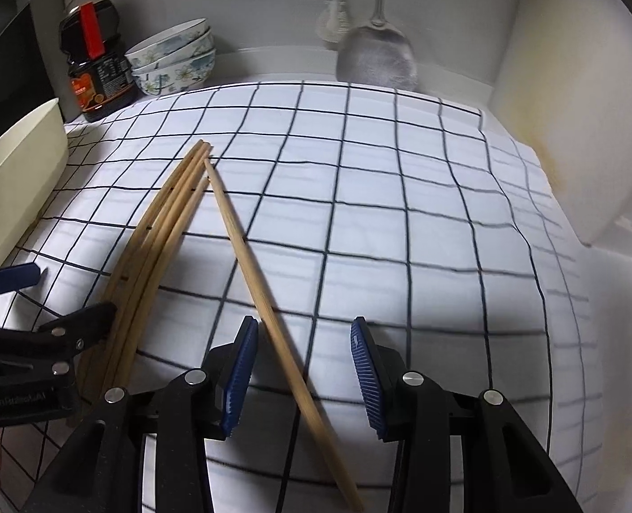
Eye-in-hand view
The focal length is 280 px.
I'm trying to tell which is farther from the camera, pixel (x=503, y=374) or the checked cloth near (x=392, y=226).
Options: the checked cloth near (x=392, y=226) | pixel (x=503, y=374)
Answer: the checked cloth near (x=392, y=226)
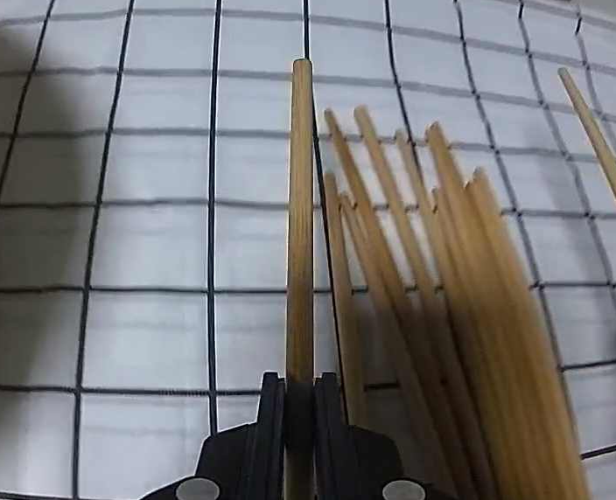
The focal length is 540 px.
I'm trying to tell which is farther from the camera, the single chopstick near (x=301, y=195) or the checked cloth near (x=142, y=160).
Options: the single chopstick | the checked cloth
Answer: the checked cloth
